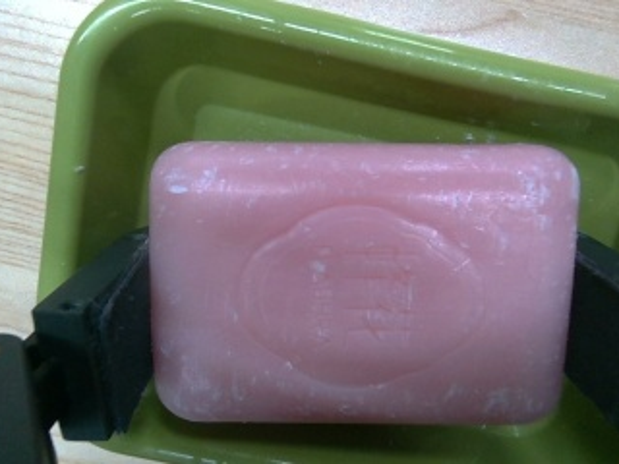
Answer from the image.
Prompt: The green dish at (97, 116): more than 1.5 in from the lens or not?
Response: yes

Prompt: Give me the direct distance from the pink soap bar at (364, 281) to the green dish at (97, 116). Roughly is fine.
Response: 2 in

Prompt: 2 in — is the spot at pixel (461, 304) closer than that to the camera?
Response: no

Prompt: Say whether the spot at pixel (180, 312) is located less than 1.3 in from the camera that shot this.
Response: no

Prompt: How far is the pink soap bar at (364, 281) from me, looking through this camera? Roughly is fine.
Response: 3 in

Prompt: Find the distance between the spot at pixel (180, 219) and the camera. Roughly is fine.
Response: 3 in

Prompt: Depth of the spot at pixel (57, 136) from the viewer? Roughly is fine.
Response: 3 in

